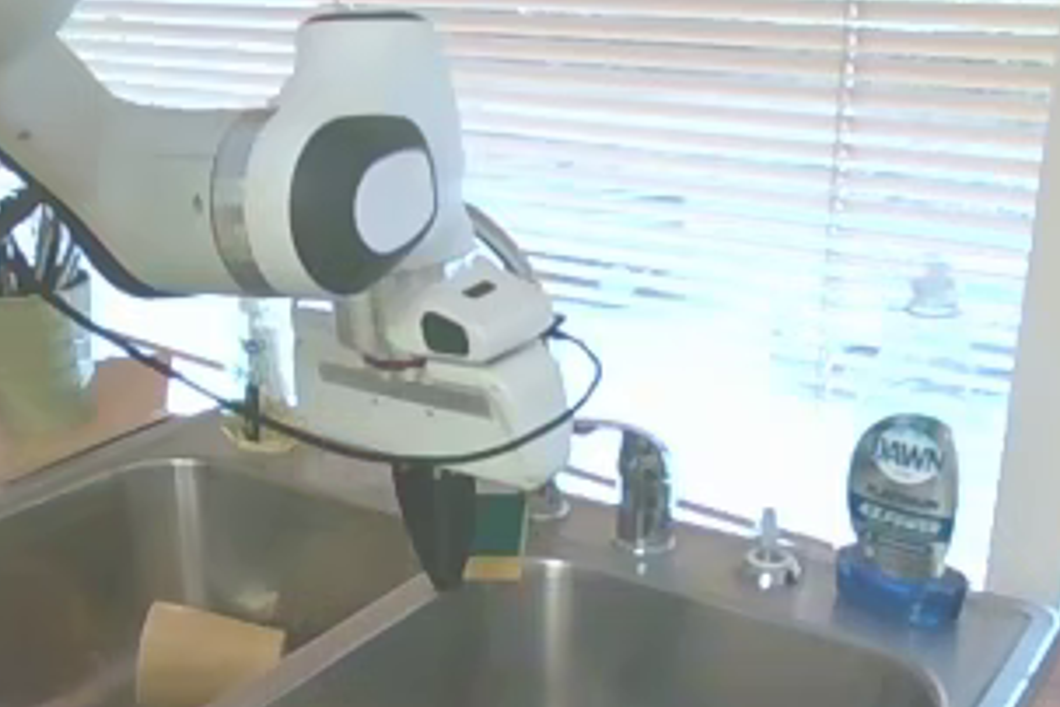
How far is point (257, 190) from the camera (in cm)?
64.3
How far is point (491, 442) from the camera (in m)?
0.77
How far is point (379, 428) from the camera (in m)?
0.83
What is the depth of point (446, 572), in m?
0.86
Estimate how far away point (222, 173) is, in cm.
65.2
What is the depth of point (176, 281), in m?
0.70
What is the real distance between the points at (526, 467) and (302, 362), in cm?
18.2
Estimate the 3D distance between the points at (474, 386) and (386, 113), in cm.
15.6
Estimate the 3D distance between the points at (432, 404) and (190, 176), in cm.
19.6
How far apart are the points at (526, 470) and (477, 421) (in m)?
0.04
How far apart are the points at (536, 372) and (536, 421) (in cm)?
2.7
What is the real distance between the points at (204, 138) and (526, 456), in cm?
23.4
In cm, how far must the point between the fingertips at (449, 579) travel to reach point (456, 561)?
2.2
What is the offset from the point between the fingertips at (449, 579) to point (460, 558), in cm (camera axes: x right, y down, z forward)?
0.7, -1.4, -1.6
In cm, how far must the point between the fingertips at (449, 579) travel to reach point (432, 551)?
2.7
